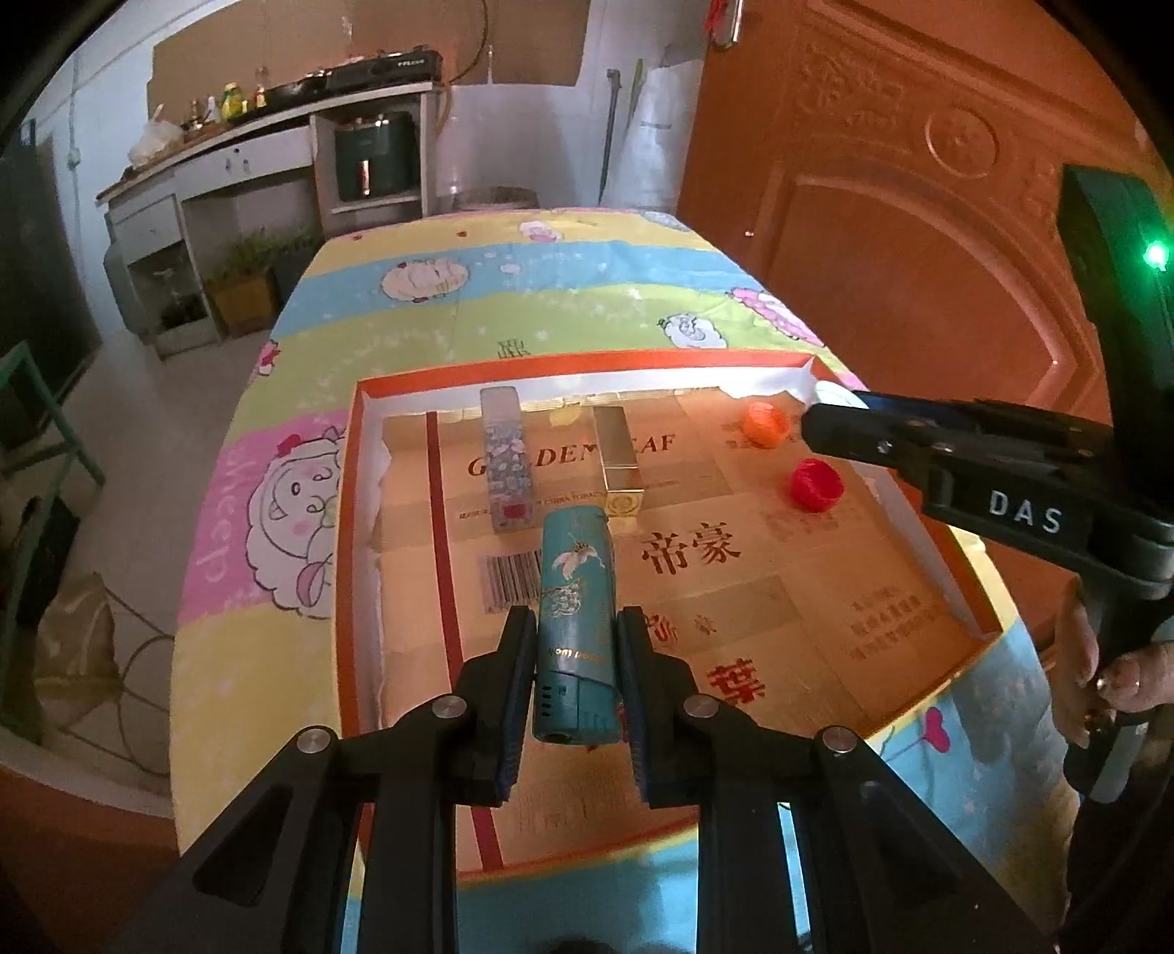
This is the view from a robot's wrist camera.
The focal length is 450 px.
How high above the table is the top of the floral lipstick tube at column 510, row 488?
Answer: 0.021 m
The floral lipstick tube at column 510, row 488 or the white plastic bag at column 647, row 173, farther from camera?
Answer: The white plastic bag
